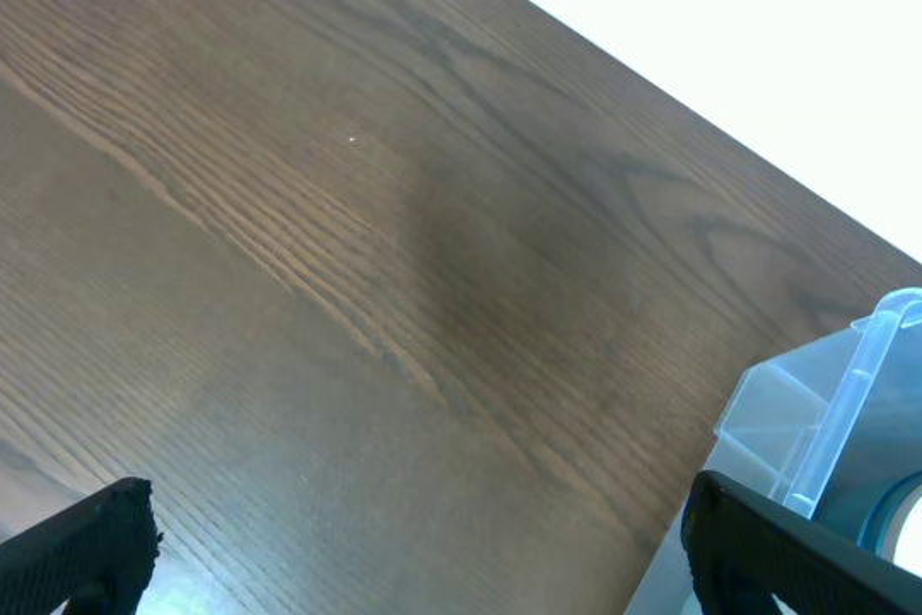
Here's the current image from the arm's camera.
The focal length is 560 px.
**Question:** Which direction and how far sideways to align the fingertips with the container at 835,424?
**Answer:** right by 22.2cm

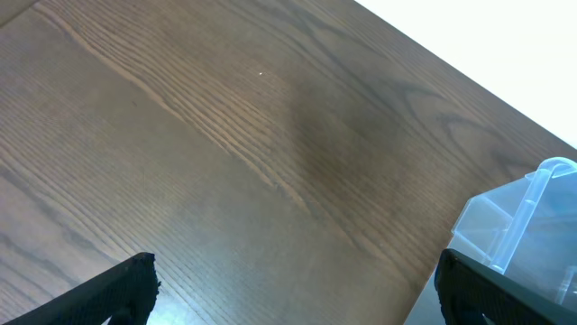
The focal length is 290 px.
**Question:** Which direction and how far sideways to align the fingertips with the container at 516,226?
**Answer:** right by 22.2cm

